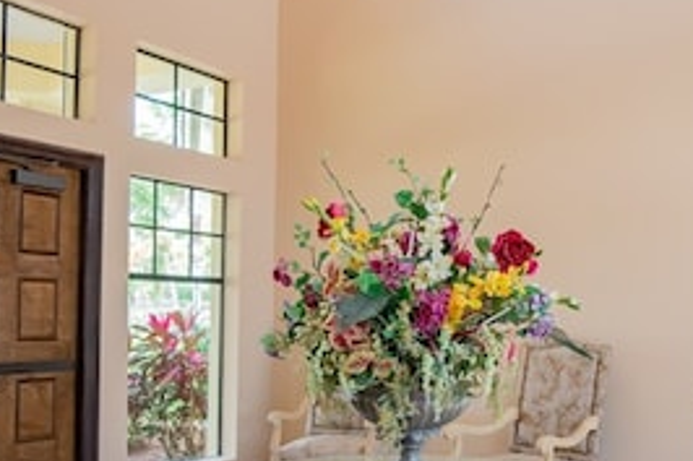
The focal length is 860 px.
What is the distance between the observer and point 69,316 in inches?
188

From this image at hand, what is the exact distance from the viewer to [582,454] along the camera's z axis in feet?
14.8

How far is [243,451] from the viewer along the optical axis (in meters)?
5.74

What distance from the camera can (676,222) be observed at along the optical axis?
15.2 ft

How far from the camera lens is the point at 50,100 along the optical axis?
4837mm

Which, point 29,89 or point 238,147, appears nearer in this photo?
point 29,89

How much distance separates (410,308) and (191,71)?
146 inches

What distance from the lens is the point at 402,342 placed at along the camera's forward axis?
2.42m

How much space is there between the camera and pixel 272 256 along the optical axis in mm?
5999

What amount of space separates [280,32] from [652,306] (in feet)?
10.6

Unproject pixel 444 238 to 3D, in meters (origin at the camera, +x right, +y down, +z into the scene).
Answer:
(0.29, 0.03, 2.50)

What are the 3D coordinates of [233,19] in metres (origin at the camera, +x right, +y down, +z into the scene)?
(-0.73, -1.38, 5.91)

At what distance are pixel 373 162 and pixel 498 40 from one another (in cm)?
112

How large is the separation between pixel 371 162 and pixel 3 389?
103 inches

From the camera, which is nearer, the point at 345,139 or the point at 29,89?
the point at 29,89

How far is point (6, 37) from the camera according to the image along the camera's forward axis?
462 centimetres

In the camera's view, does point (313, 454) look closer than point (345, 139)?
Yes

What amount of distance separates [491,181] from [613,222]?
0.81 metres

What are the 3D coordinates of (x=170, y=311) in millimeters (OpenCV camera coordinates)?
(-1087, 517, 5473)

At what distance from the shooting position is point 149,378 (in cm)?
535

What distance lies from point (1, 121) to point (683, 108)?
3.55 meters
